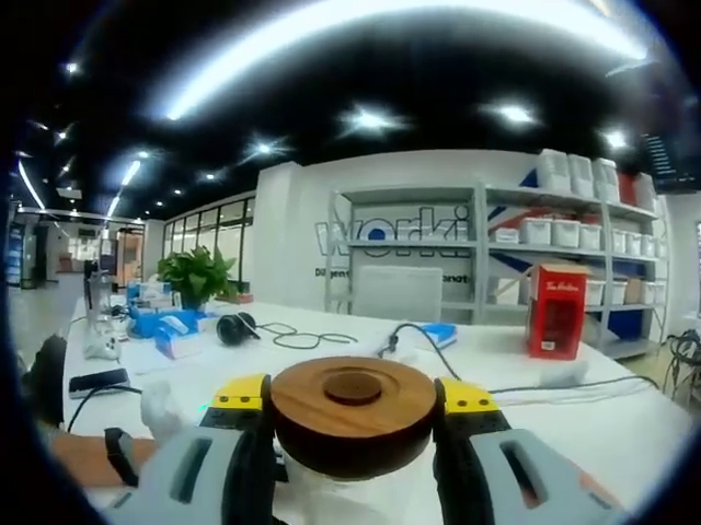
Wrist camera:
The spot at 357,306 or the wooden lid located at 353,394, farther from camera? the spot at 357,306
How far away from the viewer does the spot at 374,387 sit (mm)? about 91 mm
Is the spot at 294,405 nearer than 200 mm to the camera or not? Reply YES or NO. YES
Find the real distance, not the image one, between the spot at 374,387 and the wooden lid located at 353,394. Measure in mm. about 10 mm
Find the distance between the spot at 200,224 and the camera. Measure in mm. about 4592 mm
